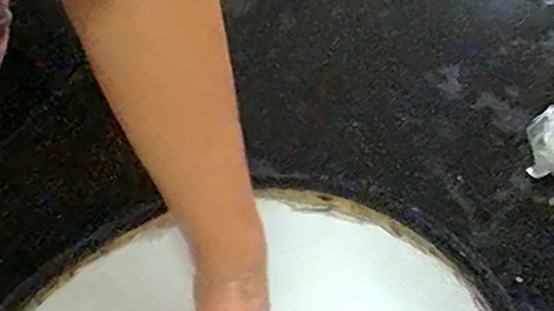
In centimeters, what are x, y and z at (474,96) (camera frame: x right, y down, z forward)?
(15.1, -4.5, 45.2)

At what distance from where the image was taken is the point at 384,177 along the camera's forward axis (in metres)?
0.431

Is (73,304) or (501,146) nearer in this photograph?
(501,146)

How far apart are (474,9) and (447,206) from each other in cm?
18.5

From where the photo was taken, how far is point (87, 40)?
1.181 ft

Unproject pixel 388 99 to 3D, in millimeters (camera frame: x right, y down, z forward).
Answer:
(86, -43, 463)

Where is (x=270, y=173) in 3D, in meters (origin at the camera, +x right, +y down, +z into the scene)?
(-0.004, 0.014, 0.448)

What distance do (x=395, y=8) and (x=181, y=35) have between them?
22.8 cm

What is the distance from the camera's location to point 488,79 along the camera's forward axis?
18.00 inches

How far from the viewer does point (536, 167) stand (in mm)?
406

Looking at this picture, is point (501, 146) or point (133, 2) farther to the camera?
point (501, 146)

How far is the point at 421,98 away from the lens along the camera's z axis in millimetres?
461

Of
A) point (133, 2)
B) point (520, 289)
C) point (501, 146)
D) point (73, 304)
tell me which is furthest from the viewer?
point (73, 304)

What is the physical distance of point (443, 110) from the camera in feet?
1.484

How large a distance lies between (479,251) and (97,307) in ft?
0.961

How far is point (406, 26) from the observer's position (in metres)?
0.496

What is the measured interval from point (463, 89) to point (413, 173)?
0.084 metres

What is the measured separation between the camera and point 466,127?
440mm

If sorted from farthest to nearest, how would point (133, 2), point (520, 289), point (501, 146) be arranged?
1. point (501, 146)
2. point (520, 289)
3. point (133, 2)

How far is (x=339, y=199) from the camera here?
0.438 metres

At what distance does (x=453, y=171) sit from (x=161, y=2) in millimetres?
226

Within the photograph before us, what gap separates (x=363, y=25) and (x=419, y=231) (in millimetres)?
185

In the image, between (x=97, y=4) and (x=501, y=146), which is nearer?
(x=97, y=4)
